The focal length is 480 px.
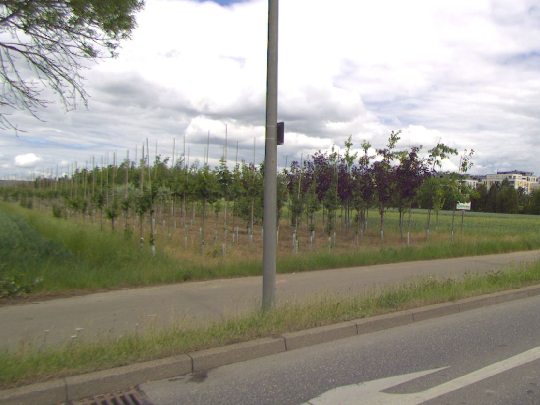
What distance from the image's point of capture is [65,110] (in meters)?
10.3

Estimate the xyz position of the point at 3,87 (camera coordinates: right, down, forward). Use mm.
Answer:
(-5830, -2466, 11706)

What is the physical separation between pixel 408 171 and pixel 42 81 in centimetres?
1751

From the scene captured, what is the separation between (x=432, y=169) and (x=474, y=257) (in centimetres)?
606

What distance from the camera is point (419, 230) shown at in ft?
107

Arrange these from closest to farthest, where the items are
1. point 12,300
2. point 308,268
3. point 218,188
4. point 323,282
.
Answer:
point 12,300, point 323,282, point 308,268, point 218,188

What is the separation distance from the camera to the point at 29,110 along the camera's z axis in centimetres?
1175

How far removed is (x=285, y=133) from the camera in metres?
6.60

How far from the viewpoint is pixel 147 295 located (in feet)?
33.3

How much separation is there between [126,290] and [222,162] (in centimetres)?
722

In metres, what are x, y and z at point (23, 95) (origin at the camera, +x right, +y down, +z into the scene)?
(-5.75, -2.43, 12.41)

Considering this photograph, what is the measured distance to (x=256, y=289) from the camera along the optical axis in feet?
35.3

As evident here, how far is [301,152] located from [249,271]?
603 cm

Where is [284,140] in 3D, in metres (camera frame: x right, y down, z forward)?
(0.23, -0.82, 6.64)

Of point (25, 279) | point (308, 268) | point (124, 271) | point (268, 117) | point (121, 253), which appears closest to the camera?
point (268, 117)

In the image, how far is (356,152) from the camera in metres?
31.6

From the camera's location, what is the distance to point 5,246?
55.7 ft

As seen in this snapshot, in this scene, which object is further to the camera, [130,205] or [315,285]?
[130,205]

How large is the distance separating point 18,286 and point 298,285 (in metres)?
5.62

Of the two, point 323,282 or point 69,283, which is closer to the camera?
point 69,283

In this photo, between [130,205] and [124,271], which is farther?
[130,205]

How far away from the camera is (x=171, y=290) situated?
35.1 feet

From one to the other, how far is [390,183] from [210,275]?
14991mm
